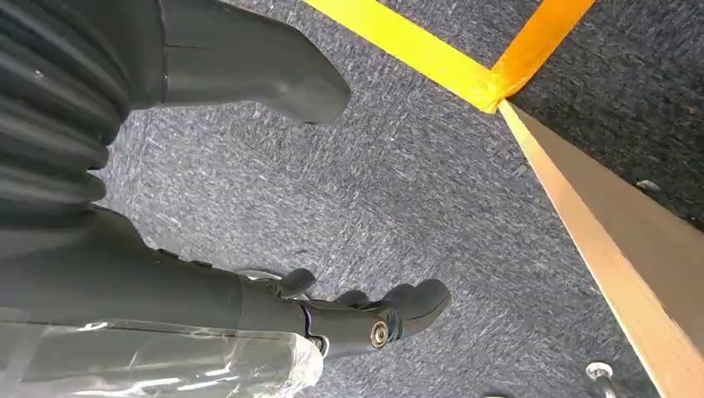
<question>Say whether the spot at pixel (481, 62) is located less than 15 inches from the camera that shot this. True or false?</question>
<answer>false</answer>
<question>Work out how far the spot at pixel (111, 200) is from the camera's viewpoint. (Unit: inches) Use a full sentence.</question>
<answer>The camera sees the spot at pixel (111, 200) at a depth of 36.2 inches.</answer>
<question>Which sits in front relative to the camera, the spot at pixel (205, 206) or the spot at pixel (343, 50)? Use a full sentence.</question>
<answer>For the spot at pixel (205, 206) versus the spot at pixel (343, 50), closer to the camera is the spot at pixel (343, 50).</answer>
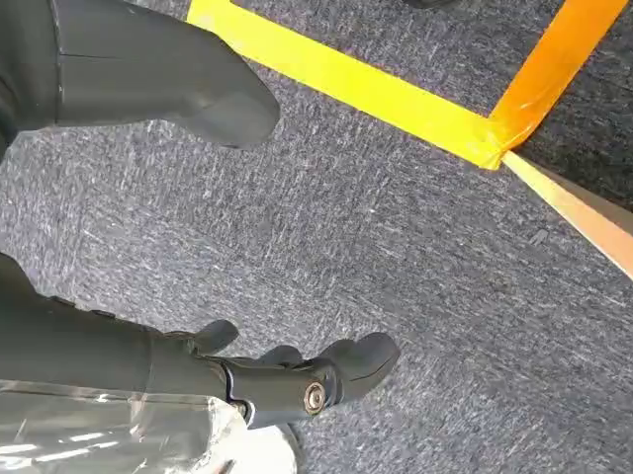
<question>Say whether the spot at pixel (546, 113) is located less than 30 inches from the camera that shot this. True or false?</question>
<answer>true</answer>
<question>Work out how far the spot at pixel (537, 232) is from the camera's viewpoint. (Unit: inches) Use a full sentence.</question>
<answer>The camera sees the spot at pixel (537, 232) at a depth of 23.3 inches.</answer>
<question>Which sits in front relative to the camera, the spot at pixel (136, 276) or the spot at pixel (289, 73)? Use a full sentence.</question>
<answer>For the spot at pixel (136, 276) versus the spot at pixel (289, 73), closer to the camera is the spot at pixel (289, 73).</answer>
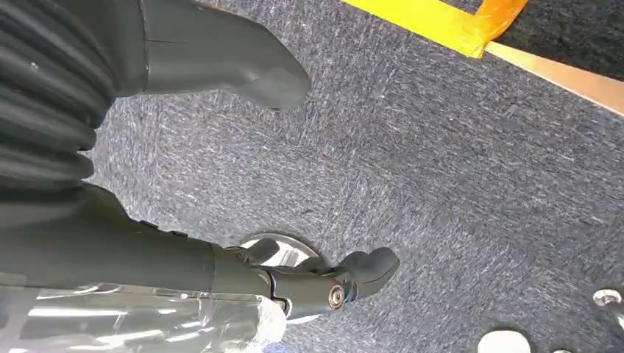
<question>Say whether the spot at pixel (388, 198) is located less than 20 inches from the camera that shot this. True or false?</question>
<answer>false</answer>
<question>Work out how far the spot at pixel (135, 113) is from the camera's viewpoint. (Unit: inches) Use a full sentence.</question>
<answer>The camera sees the spot at pixel (135, 113) at a depth of 31.9 inches.</answer>
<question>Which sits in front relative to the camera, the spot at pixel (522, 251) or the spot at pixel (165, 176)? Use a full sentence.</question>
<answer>For the spot at pixel (522, 251) versus the spot at pixel (165, 176), closer to the camera is the spot at pixel (522, 251).</answer>
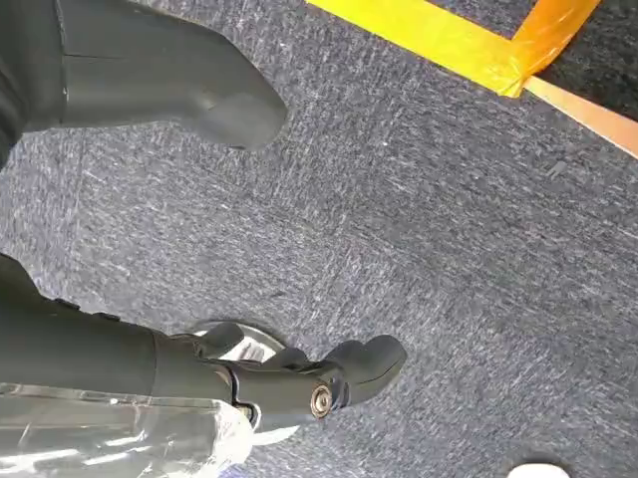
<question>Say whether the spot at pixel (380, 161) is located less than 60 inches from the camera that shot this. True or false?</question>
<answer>true</answer>
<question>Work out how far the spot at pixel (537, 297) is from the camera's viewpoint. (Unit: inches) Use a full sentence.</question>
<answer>The camera sees the spot at pixel (537, 297) at a depth of 25.9 inches.</answer>
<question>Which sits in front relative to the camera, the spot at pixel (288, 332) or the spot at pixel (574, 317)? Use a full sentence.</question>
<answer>For the spot at pixel (288, 332) versus the spot at pixel (574, 317), closer to the camera is the spot at pixel (574, 317).</answer>
